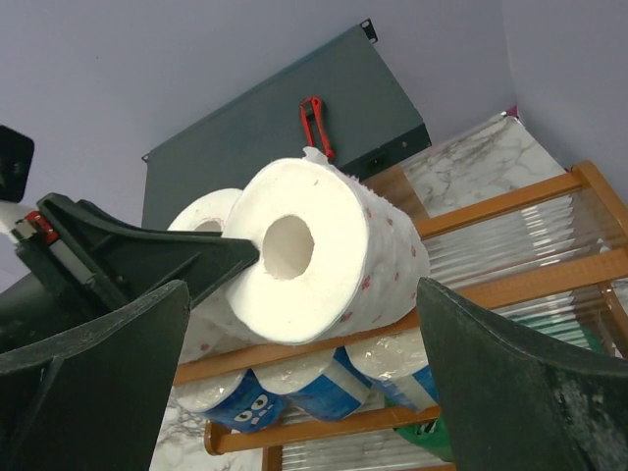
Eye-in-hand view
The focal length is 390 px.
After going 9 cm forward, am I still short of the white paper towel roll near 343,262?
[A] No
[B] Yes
A

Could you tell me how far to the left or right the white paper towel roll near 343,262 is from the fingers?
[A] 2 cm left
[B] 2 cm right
B

